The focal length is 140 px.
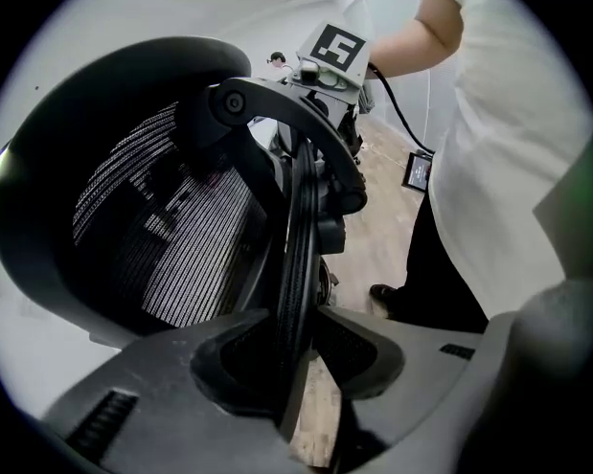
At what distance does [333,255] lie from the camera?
3.932 feet

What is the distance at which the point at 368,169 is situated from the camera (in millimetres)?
1596

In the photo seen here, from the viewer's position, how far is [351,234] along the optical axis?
4.114 ft

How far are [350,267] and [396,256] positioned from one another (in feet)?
1.287

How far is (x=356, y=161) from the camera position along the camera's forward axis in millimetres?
1692

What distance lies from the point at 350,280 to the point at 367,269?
16.1 centimetres

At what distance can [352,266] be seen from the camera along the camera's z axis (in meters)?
1.105

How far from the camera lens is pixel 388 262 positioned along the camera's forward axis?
102.5 cm

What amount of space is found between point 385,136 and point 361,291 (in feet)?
8.182

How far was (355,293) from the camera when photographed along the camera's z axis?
39.05 inches

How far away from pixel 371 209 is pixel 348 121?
0.891 metres

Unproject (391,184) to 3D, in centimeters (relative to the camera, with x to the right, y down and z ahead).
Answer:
(105.5, -58.4, 138.5)

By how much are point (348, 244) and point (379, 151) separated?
1575mm

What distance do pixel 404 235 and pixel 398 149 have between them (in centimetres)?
146.5

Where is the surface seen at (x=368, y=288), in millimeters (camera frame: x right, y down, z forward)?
(534, 387, 981)

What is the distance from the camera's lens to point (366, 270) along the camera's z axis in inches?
41.49

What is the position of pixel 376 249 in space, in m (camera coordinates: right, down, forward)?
(0.668, 0.105, 1.110)

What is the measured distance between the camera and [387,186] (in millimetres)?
1389
